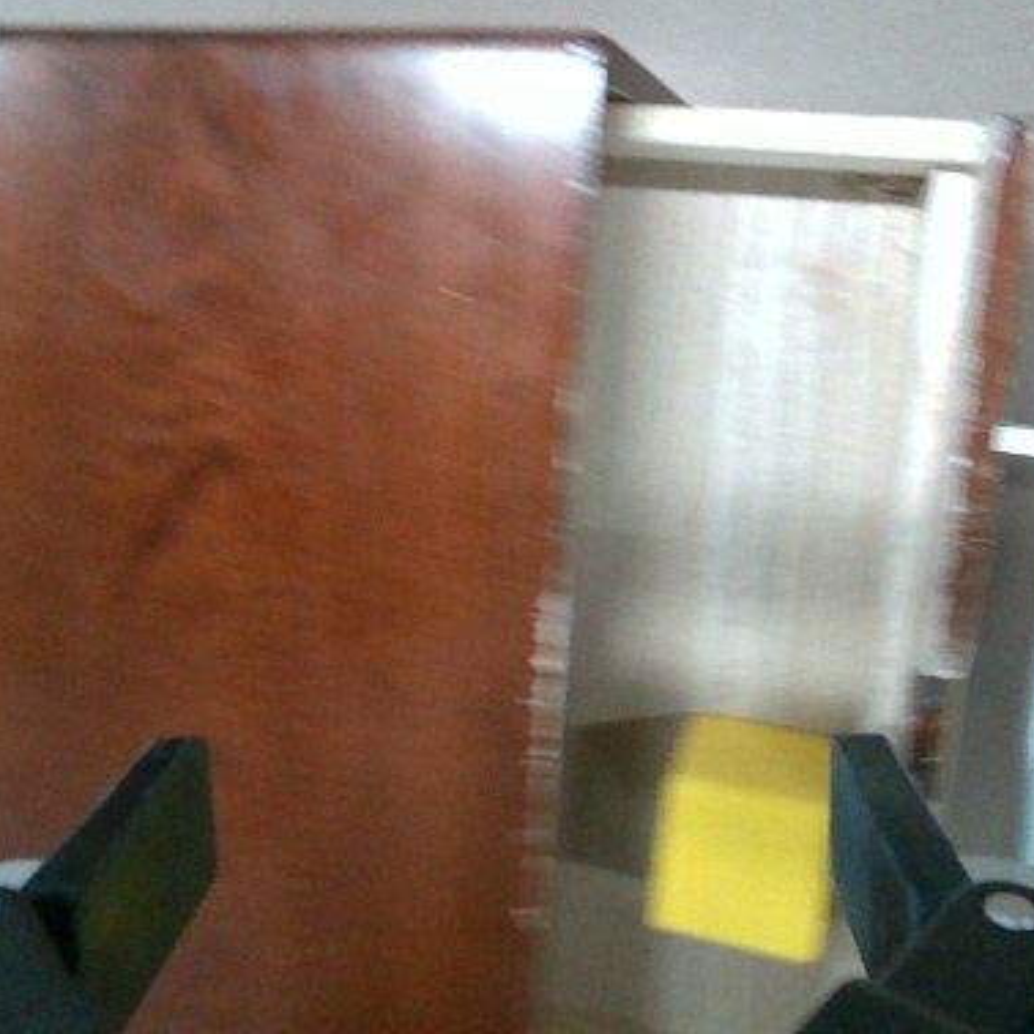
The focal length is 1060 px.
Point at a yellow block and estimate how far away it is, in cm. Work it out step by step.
Pixel: (742, 827)
Edge pixels: (731, 945), (767, 726)
Span in pixels = √((767 - 731)² + (945 - 726)²) = 222 px
True span ≈ 6.3 cm
Distance from the camera = focal length · true span / span in pixels = 1060 · 6.3 / 222 = 30.1 cm
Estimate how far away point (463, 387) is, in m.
0.273
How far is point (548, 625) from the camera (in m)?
0.273
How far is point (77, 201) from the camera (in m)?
0.301
